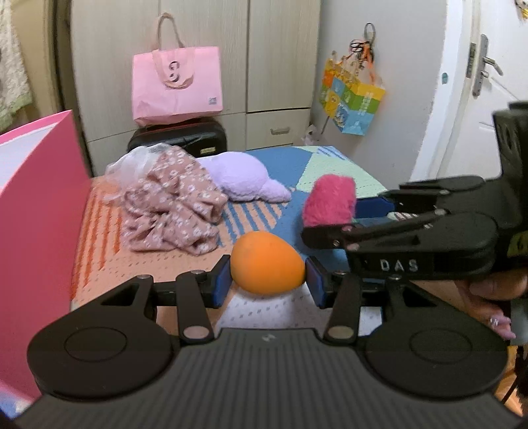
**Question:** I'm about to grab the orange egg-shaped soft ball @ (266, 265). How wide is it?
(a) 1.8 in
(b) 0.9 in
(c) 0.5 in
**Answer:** a

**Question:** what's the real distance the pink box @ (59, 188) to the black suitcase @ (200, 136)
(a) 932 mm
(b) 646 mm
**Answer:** b

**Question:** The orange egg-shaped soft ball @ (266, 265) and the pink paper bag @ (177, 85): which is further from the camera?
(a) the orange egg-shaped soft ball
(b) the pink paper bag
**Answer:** b

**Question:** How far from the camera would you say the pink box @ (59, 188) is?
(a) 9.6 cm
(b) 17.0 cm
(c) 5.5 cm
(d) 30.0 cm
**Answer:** b

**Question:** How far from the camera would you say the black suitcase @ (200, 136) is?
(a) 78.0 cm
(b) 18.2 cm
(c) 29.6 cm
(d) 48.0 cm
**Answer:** a

